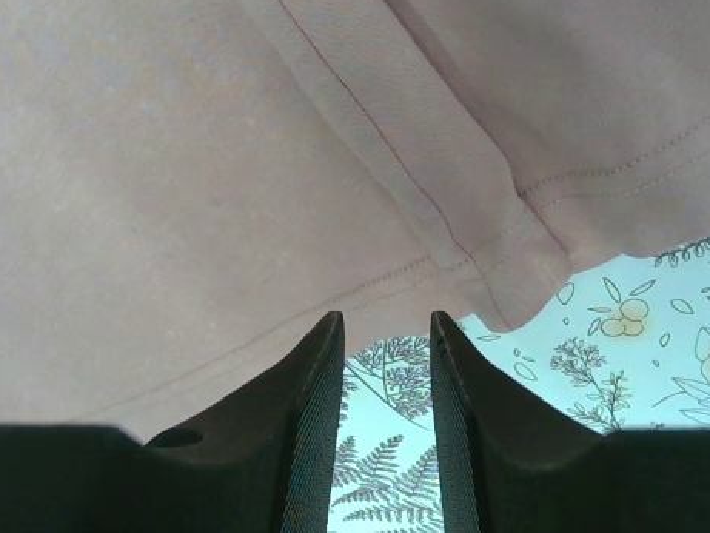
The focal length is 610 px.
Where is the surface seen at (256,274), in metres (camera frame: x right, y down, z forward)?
(-0.033, 0.003, 0.209)

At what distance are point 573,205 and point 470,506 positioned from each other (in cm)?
11.2

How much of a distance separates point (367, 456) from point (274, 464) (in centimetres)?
20.5

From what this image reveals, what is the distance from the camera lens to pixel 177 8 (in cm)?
15.6

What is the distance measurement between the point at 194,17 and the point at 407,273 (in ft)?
0.32

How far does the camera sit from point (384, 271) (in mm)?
197

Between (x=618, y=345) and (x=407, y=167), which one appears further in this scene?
(x=618, y=345)

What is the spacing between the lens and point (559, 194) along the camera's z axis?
0.530 feet

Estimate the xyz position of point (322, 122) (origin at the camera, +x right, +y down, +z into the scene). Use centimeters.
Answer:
(-0.9, -4.0, 16.8)

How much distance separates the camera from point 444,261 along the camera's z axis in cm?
17.6

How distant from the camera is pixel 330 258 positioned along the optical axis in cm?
19.8

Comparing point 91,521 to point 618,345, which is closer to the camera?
point 91,521

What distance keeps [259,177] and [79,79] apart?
2.25 inches

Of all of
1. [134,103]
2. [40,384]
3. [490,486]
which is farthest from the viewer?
[40,384]

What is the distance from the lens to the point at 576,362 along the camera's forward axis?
0.21 metres

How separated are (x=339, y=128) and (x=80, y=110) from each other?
0.259 ft

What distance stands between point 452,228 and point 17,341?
19.1 cm

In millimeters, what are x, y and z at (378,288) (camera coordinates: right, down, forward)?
(8, 7, 202)

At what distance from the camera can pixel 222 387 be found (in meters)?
0.25

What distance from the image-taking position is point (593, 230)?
0.536ft

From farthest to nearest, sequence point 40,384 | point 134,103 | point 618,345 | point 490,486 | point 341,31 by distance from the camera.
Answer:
point 40,384 → point 618,345 → point 134,103 → point 341,31 → point 490,486

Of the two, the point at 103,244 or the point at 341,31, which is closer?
the point at 341,31

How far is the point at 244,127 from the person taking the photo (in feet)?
0.57
